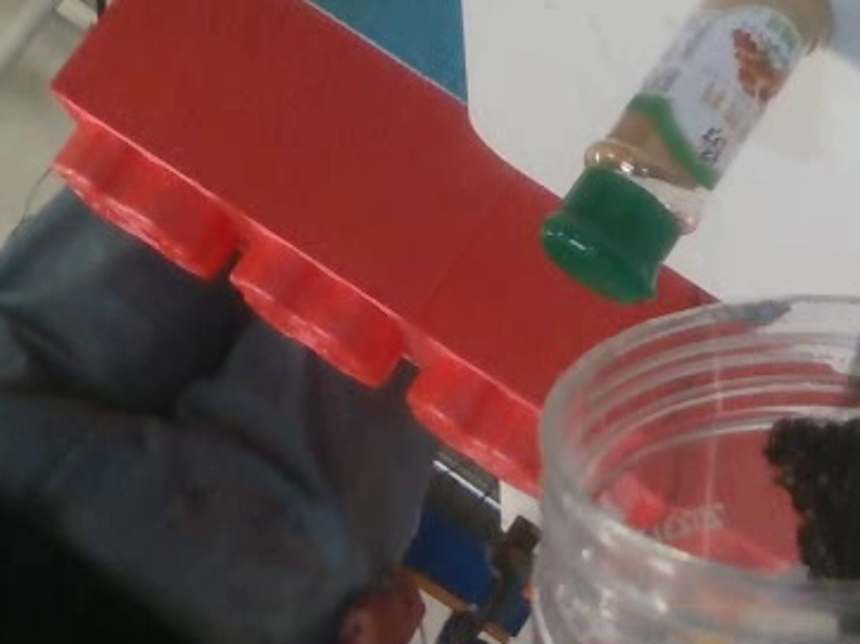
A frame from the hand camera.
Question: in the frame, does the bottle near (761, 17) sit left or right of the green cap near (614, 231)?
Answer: Right.

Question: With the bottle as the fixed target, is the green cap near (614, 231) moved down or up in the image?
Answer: Up.

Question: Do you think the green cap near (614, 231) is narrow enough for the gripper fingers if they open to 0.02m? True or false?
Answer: False.

